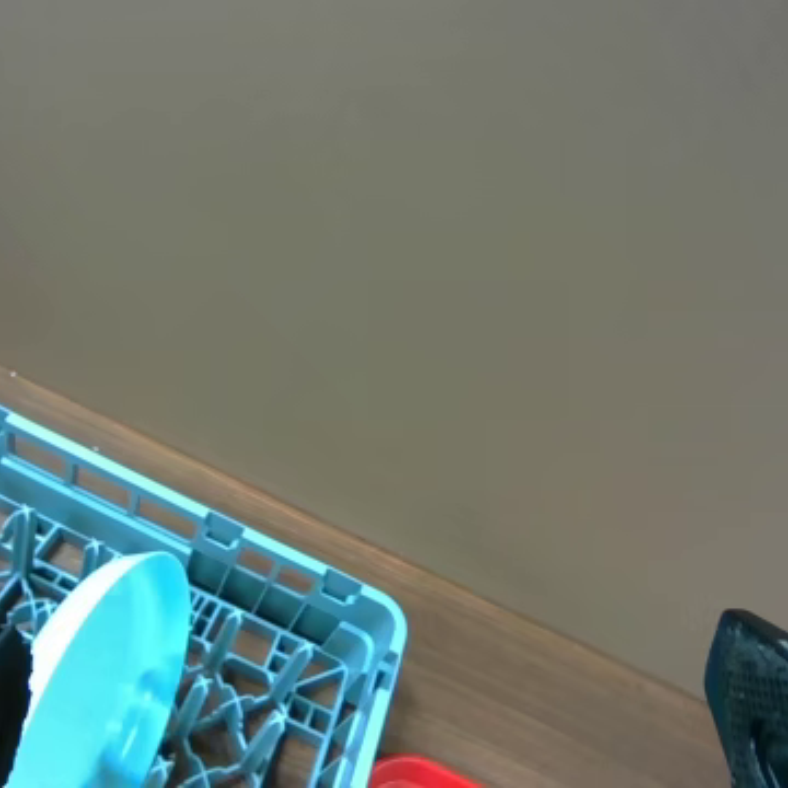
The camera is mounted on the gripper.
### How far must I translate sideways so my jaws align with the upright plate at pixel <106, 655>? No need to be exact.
6 in to the left

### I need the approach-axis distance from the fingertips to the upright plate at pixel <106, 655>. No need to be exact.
~9 in

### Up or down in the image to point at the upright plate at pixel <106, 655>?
down

